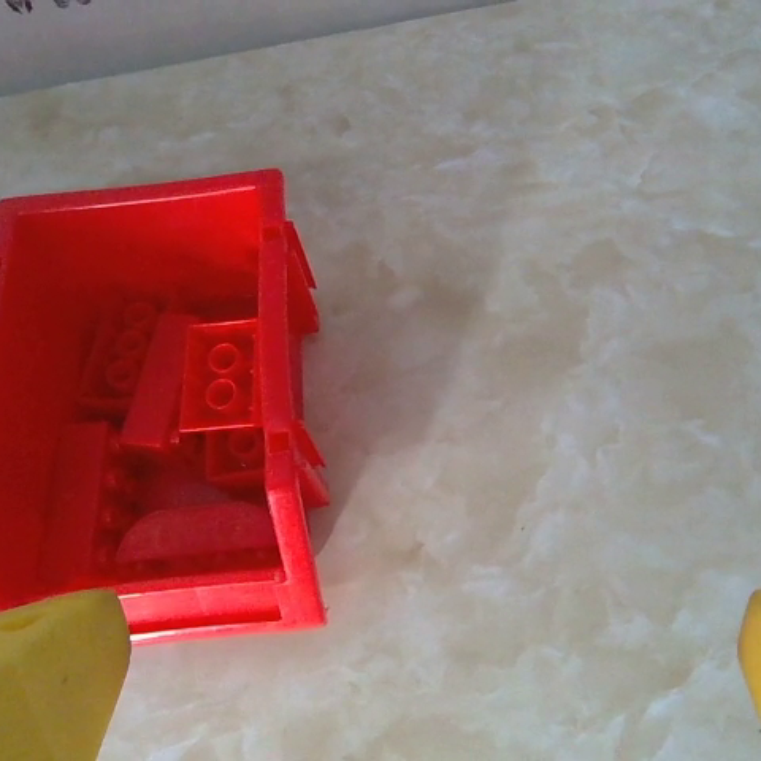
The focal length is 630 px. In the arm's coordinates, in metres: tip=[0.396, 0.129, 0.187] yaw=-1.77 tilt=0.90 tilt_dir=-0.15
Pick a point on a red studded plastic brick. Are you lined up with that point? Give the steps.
Red studded plastic brick: at (67, 484)
Going straight down, the gripper lands at: (458, 663)
Gap right in the picture: about -0.157 m
Gap up in the picture: about 0.066 m
Picture right, in the arm's axes = (cos(yaw), sin(yaw)) = (cos(-1.77), sin(-1.77)) = (-0.198, -0.980)
Picture up, in the arm's axes = (-sin(yaw), cos(yaw)) = (0.980, -0.198)
Move = gap right * picture right + gap up * picture up = -0.157 * (-0.198, -0.980) + 0.066 * (0.980, -0.198) = (0.096, 0.141) m
Goal = tip + move = (0.396, 0.129) + (0.096, 0.141) = (0.492, 0.270) m
Distance to move = sqrt(0.096^2 + 0.141^2) = 0.171 m
Lined up (within 0.02 m)? 0.171 >= 0.02, so no
